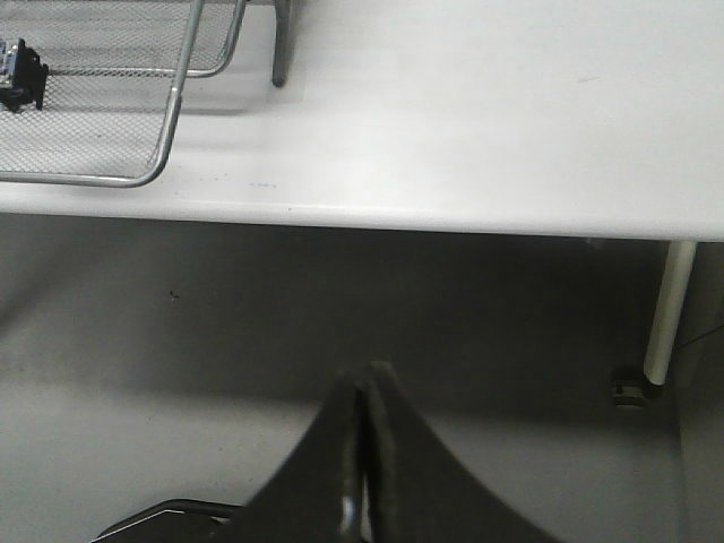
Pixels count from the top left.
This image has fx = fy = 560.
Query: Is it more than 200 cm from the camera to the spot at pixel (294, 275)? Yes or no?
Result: no
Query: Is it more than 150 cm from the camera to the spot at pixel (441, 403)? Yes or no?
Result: no
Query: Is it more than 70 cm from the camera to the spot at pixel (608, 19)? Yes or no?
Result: no
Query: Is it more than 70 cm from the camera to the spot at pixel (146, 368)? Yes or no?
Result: yes
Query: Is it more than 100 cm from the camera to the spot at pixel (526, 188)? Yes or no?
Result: no
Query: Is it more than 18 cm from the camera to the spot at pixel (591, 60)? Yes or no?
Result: yes
